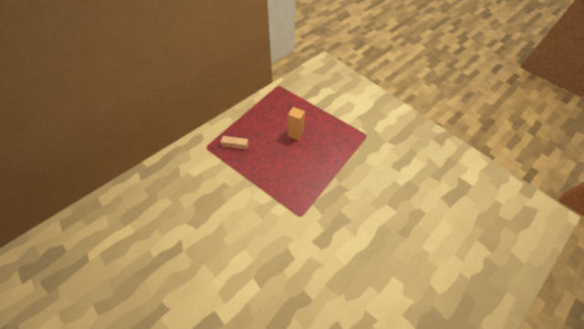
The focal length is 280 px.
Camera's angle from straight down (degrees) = 33
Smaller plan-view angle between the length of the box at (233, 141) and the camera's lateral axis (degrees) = 8
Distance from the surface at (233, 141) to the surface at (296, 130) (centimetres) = 16
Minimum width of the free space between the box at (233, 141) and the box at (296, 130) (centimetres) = 11
